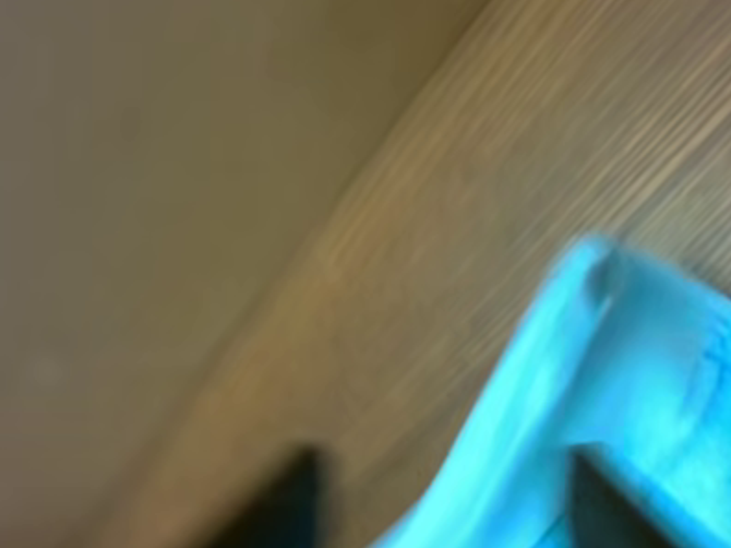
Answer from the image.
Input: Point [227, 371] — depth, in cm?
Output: 49.4cm.
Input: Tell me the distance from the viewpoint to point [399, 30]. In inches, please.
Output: 14.2in.
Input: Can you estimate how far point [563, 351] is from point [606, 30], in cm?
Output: 18.6cm.
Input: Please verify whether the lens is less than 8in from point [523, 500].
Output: No.
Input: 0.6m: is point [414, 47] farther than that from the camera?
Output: No.
